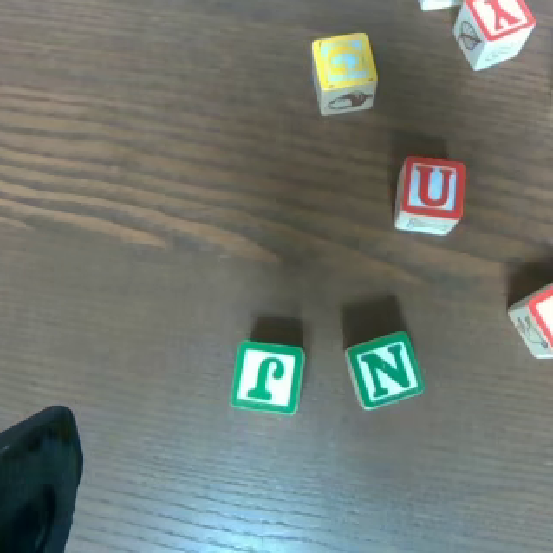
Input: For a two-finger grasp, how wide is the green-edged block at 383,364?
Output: 3.0 centimeters
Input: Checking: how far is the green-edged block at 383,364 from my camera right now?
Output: 25.8 centimeters
